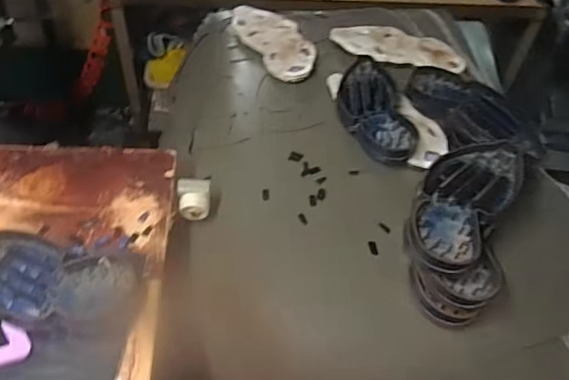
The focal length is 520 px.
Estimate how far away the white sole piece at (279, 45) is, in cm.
106.7
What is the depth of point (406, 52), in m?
1.037
